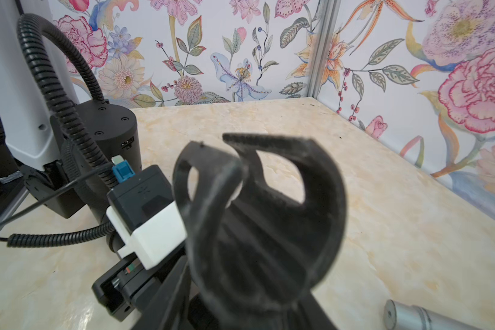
How far ahead of the fingertips, along the approach axis, is the silver microphone at pixel <439, 325>?
[1] 2.1cm
[2] 1.2cm
[3] 3.7cm
3
is the silver microphone at pixel <439, 325> left of the jaws
[1] No
[2] Yes
1
